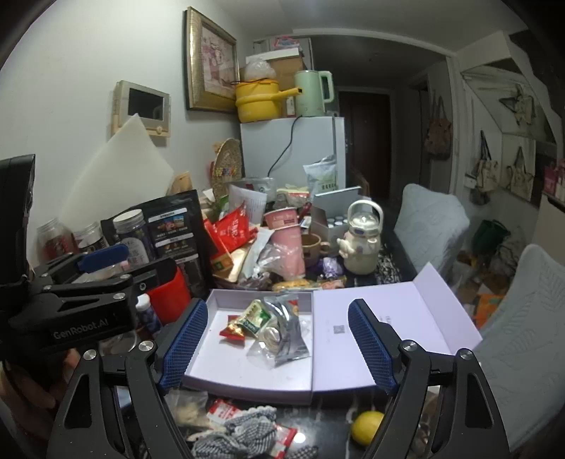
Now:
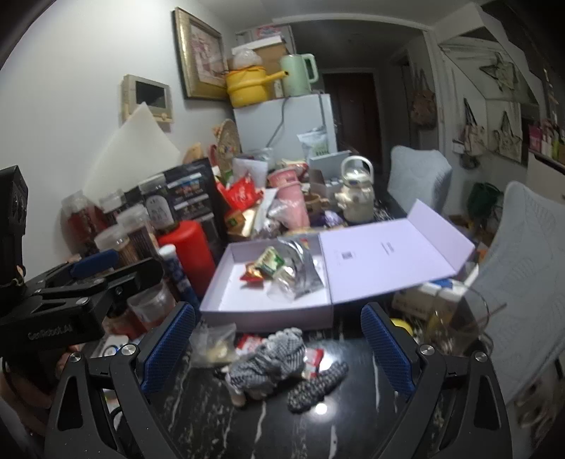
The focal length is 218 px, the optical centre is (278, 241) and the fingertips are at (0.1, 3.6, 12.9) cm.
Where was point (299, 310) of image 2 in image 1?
[276, 391]
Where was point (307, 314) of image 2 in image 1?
[284, 394]
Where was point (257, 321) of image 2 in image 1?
[231, 391]
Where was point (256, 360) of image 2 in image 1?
[223, 441]
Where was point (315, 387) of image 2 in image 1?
out of view
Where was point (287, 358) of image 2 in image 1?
[255, 441]
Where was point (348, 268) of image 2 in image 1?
[337, 346]
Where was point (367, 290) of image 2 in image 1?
[352, 380]
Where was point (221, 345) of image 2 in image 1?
[192, 409]
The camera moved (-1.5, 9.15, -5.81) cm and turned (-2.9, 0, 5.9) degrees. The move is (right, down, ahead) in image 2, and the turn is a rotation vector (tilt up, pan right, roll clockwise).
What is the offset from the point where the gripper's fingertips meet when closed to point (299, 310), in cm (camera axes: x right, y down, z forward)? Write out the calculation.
Same point in image 1: (276, 391)
Lens distortion: too large to triangulate
Estimated depth ≈ 32.2 cm
Right of the camera ≈ 3.3 cm
Down from the camera ≈ 10.6 cm
From the fingertips = (right, down, depth) − fingertips = (3.3, 10.6, 32.2) − (0.1, 3.6, 12.9) = (3.2, 7.0, 19.3) cm
Between the fingers? no
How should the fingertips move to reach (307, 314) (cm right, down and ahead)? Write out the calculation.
Same point in image 1: (284, 394)
Lens distortion: too large to triangulate
Estimated depth ≈ 32.6 cm
Right of the camera ≈ 4.6 cm
Down from the camera ≈ 11.4 cm
From the fingertips = (right, down, depth) − fingertips = (4.6, 11.4, 32.6) − (0.1, 3.6, 12.9) = (4.5, 7.8, 19.7) cm
Between the fingers? no
